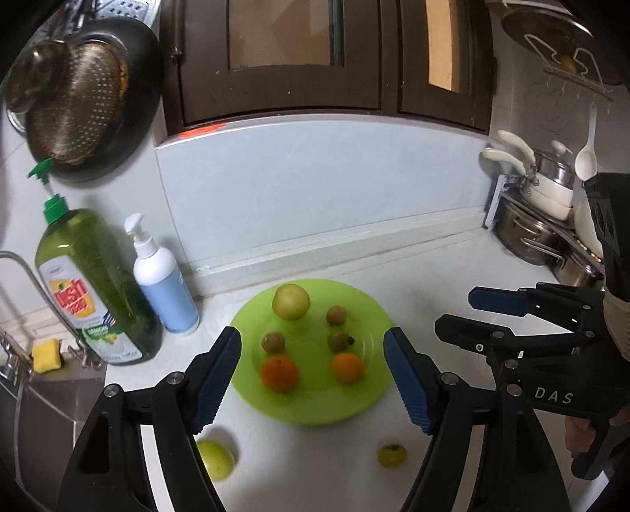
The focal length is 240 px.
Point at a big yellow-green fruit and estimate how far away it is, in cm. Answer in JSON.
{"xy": [291, 303], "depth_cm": 31.1}
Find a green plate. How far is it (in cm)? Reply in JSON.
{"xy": [320, 399], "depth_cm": 23.9}
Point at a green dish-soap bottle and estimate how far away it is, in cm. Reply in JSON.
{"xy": [103, 281], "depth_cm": 19.3}
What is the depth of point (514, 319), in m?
0.312
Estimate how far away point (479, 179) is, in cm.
47.0
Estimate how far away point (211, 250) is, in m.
0.353
